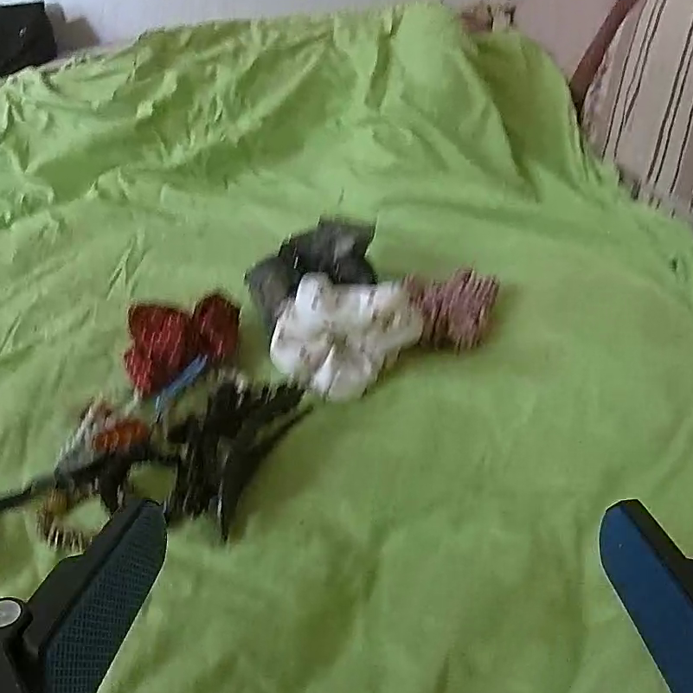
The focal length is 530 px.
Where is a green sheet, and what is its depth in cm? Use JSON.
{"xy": [407, 675], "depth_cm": 19.4}
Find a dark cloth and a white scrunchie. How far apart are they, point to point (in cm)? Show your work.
Dark cloth: pixel (13, 38), depth: about 58.2 cm
White scrunchie: pixel (336, 335), depth: about 31.8 cm
Offset across the image: about 73.8 cm
Depth offset = 58.2 - 31.8 = 26.4 cm
Straight-line distance = sqrt(offset across the image^2 + depth offset^2) = sqrt(73.8^2 + 26.4^2) = 78.4 cm
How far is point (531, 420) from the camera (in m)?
0.316
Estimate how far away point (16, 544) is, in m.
0.237
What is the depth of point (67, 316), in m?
0.398
